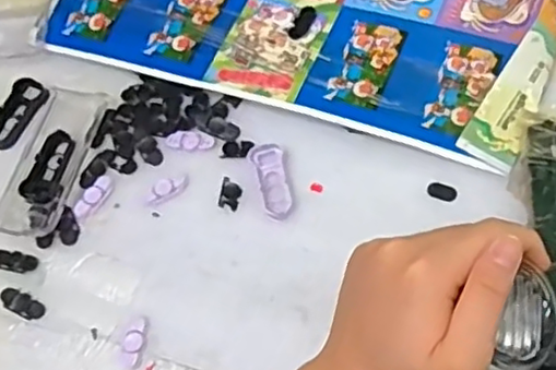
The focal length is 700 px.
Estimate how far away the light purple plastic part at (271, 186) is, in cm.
42.7
